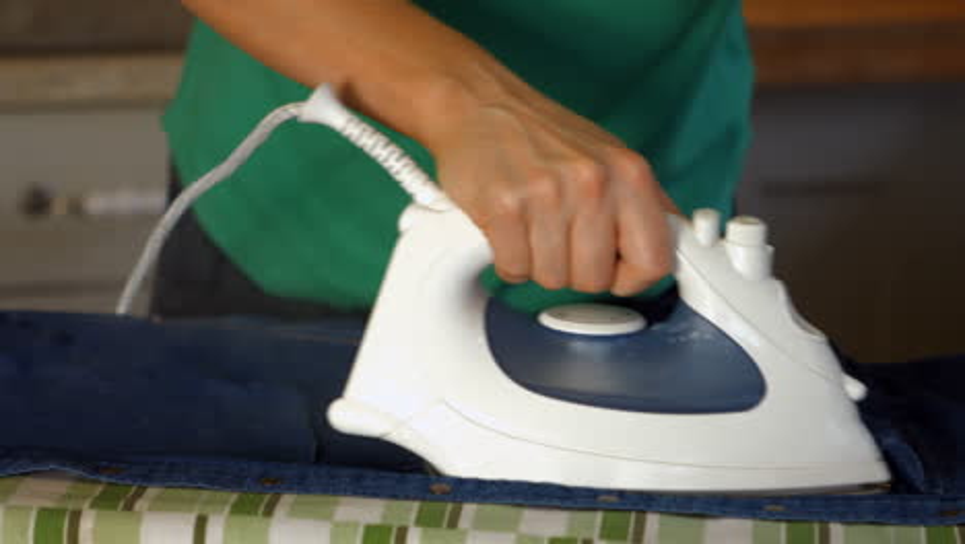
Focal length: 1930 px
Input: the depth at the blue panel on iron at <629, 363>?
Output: approx. 94.7 cm
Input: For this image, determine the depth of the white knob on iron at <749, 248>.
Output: approx. 91.7 cm
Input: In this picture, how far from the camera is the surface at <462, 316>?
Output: approx. 92.5 cm
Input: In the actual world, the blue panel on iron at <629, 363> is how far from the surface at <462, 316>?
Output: approx. 8.8 cm
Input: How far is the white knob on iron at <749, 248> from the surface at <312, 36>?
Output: approx. 23.7 cm
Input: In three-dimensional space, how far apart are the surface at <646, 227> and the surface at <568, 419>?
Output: approx. 9.8 cm
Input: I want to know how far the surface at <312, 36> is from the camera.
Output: approx. 94.6 cm
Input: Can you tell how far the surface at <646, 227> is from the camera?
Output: approx. 88.7 cm
